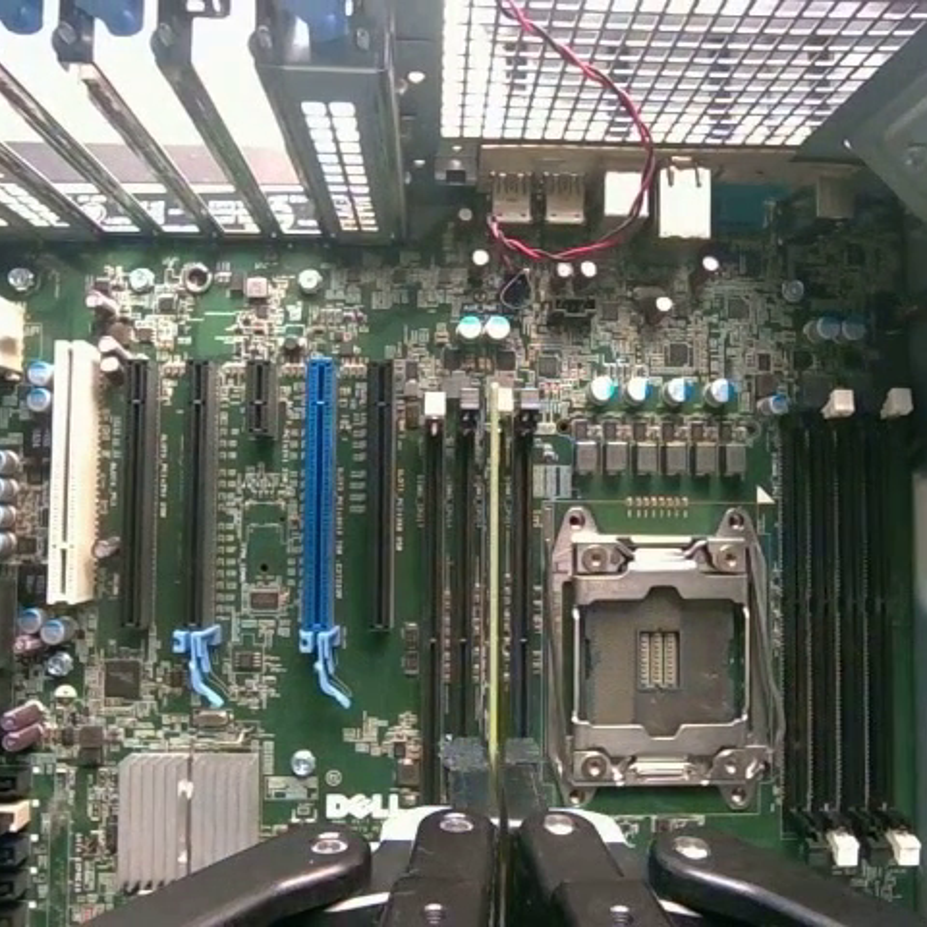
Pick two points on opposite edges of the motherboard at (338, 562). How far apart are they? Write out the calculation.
True size: about 31.4 cm
Endpoints: (3, 572), (907, 547)
Size in pixels = sqrt((907 - 3)^2 + (572 - 547)^2) = 904 px
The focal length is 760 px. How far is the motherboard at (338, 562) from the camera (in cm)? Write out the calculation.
Depth = focal length * true size / size in pixels = 760 * 31.4 / 904 = 26.4 cm
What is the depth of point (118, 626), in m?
0.259
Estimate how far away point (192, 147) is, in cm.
20.0
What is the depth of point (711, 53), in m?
0.185
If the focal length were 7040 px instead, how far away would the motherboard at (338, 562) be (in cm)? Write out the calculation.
Depth = focal length * true size / size in pixels = 7040 * 31.4 / 904 = 244.5 cm
